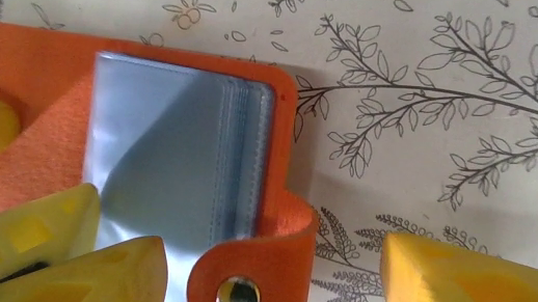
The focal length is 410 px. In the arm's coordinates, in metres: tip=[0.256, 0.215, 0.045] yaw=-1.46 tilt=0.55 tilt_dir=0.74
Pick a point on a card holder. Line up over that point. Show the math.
Card holder: pixel (35, 70)
Going straight down, the gripper lands at: (282, 245)
Error right in the image ≈ -0.103 m
Error up in the image ≈ 0.050 m
Image right, in the arm's axes = (cos(yaw), sin(yaw)) = (cos(-1.46), sin(-1.46)) = (0.111, -0.994)
Image up, in the arm's axes = (-sin(yaw), cos(yaw)) = (0.994, 0.111)
Move = error right · image right + error up · image up = -0.103 · (0.111, -0.994) + 0.050 · (0.994, 0.111) = (0.038, 0.108) m
Goal = tip + move = (0.256, 0.215) + (0.038, 0.108) = (0.294, 0.323) m
Length of the move = √(0.038² + 0.108²) = 0.114 m
Lined up to begin with (within 0.02 m)? 0.114 ≥ 0.02, so no
